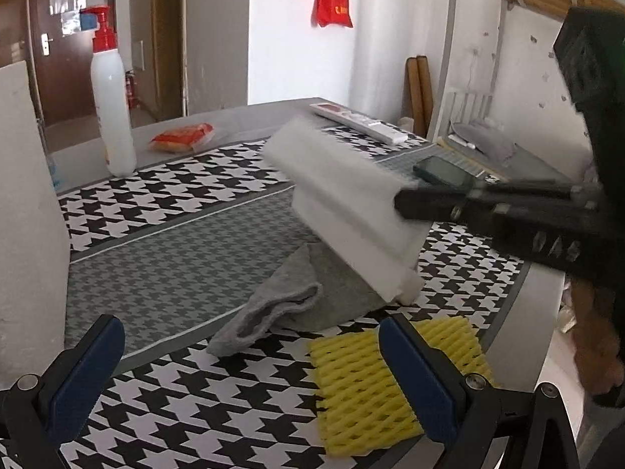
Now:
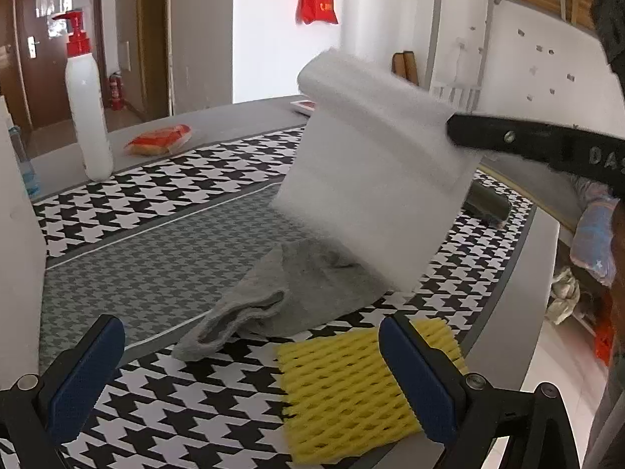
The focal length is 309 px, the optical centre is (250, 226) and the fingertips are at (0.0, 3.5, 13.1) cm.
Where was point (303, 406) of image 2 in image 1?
[337, 398]
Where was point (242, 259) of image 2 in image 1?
[271, 256]
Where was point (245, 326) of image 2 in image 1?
[278, 321]
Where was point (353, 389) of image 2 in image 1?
[383, 383]
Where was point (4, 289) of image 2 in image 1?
[33, 281]
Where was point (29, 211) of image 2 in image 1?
[56, 203]
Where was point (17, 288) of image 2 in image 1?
[45, 280]
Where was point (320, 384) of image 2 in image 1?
[352, 377]
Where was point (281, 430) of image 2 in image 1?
[314, 424]
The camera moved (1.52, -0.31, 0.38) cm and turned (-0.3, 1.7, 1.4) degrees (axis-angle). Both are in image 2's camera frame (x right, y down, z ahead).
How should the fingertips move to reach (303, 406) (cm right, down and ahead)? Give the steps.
Match in image 1: (337, 398)
Lens distortion: too large to triangulate
Estimated depth ~ 12.8 cm
Right of the camera ~ 2.5 cm
Down from the camera ~ 8.6 cm
Offset = (right, down, depth) - fingertips = (2.5, 8.6, 12.8) - (0.0, 3.5, 13.1) = (2.5, 5.1, -0.3) cm
Between the fingers? no
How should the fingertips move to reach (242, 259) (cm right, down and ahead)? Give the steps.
Match in image 1: (271, 256)
Lens distortion: small
Corrected for the turn = (271, 256) rotated by (0.3, -1.7, -1.4) degrees = (263, 254)
Shift in x = 263 - 242 = 21 px
Pixels from centre = 263 - 250 = 13 px
Depth = (focal length * move right - pixels from centre * move ahead) / shift = (309 * 1.52 - 13 * 0.38) / 21 = (469.68 - 4.94) / 21 = 464.74 / 21 = 22.1 cm
Right of the camera = (x - centre x) * depth / focal length = (242 - 250) * 22.1 / 309 = -0.6 cm
Down from the camera = (y - centre y) * depth / focal length = (259 - 226) * 22.1 / 309 = 2.4 cm
Offset = (right, down, depth) - fingertips = (-0.6, 2.4, 22.1) - (0.0, 3.5, 13.1) = (-0.6, -1.1, 9.0) cm
Between the fingers? no
